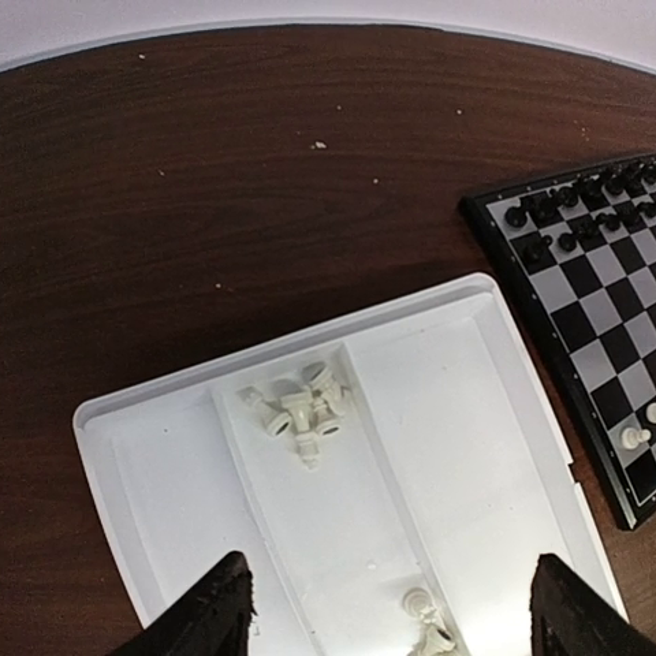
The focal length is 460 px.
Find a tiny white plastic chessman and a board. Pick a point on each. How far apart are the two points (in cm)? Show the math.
Tiny white plastic chessman: at (276, 422), depth ~ 26.9 cm
Board: at (644, 286), depth ~ 35.1 cm
Gap in the image plane ~ 30.2 cm
Depth gap = 35.1 - 26.9 = 8.2 cm
Total distance = sqrt(gap in the image plane**2 + depth gap**2) = sqrt(30.2**2 + 8.2**2) = 31.3 cm
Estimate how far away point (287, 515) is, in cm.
25.7
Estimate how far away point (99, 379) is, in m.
0.258
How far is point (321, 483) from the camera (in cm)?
26.8
